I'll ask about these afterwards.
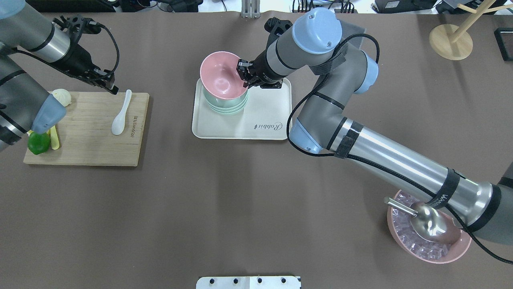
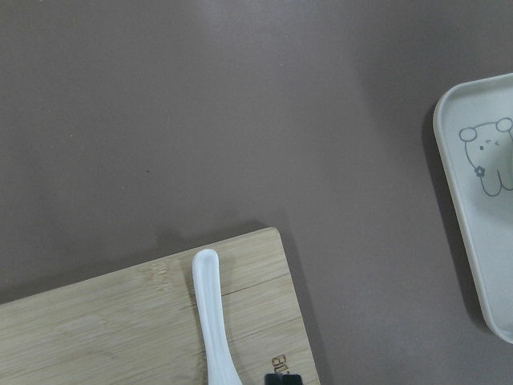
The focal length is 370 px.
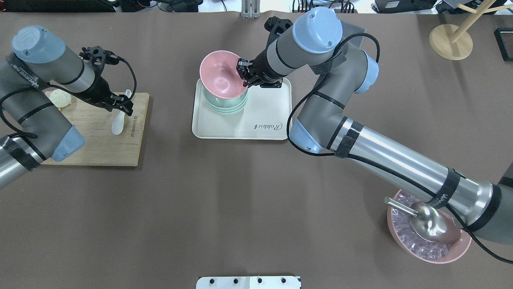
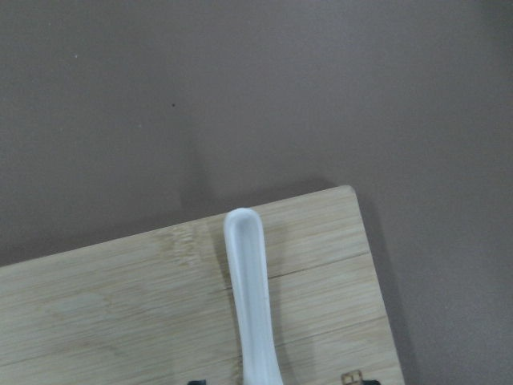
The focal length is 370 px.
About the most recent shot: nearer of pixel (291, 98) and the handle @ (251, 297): The handle @ (251, 297)
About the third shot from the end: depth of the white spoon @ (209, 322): 23.4 cm
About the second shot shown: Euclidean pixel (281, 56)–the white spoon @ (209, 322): 19.9 cm
